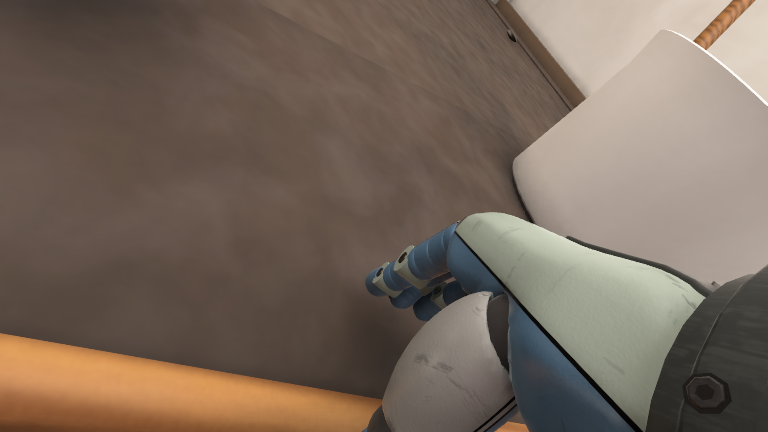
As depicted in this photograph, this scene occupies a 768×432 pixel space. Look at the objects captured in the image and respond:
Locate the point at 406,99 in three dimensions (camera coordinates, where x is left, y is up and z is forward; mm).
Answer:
(-25, 131, 406)

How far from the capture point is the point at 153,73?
19.4 cm

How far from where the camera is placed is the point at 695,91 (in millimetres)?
331

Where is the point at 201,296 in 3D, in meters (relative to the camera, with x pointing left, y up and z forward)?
(0.074, -0.033, 0.146)

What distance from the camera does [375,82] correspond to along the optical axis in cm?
37.7

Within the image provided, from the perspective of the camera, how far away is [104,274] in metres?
0.129

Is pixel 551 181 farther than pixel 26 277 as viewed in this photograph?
Yes

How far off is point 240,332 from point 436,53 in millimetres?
613

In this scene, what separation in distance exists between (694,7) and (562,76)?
55.8cm

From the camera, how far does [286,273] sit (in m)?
0.178

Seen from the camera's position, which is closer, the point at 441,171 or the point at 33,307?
the point at 33,307

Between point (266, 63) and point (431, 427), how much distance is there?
267 mm

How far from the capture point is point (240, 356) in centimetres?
14.3

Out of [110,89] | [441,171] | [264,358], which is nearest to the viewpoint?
[264,358]

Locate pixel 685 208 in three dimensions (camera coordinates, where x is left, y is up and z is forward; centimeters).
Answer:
(-28.6, 0.7, 34.3)

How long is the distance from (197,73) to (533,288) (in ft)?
0.739

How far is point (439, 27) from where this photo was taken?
77.8cm

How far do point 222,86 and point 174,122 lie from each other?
0.165ft

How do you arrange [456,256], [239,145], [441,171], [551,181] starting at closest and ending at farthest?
[456,256] < [239,145] < [441,171] < [551,181]

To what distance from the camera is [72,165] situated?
0.142 meters

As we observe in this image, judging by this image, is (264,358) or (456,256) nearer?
(456,256)

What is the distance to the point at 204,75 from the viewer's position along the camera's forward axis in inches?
8.59

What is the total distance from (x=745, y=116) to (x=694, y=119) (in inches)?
1.32
